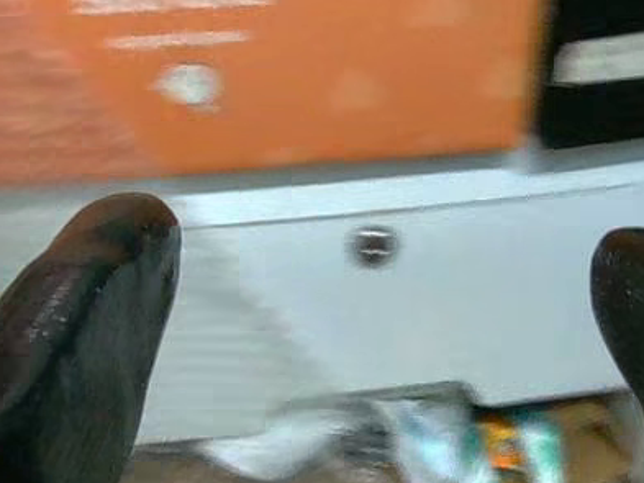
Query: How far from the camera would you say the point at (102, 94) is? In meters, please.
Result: About 0.247 meters from the camera.
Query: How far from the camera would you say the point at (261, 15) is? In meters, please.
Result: About 0.237 meters from the camera.
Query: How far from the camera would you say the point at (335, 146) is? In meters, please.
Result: About 0.275 meters from the camera.
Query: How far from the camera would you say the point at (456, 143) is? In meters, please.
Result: About 0.280 meters from the camera.
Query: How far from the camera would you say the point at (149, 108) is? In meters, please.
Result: About 0.253 meters from the camera.
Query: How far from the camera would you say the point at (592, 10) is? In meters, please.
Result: About 0.238 meters from the camera.
